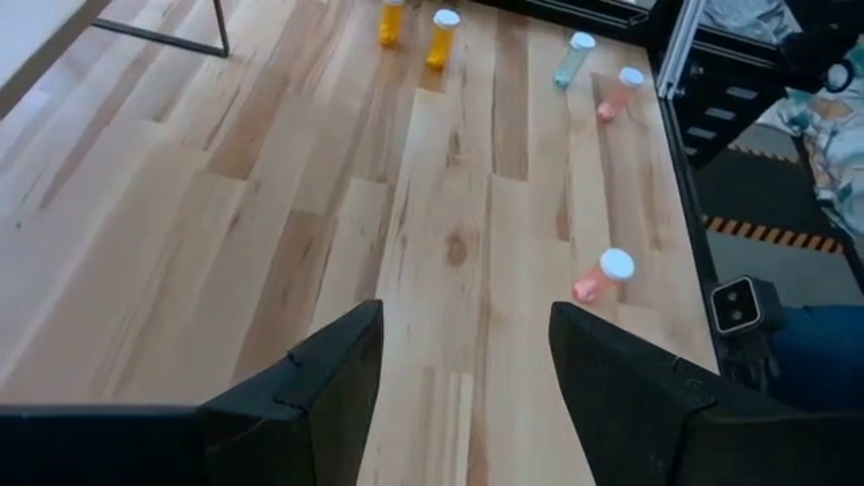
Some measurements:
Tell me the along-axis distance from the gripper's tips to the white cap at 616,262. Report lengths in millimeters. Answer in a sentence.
Along where the gripper points, the separation between its tips and the white cap at 616,262 is 234 millimeters.
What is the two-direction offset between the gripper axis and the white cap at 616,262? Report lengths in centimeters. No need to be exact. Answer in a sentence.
In the gripper's own frame, pointing the fingers straight at the white cap at 616,262 calls for a shift of 14 centimeters to the right and 8 centimeters down.
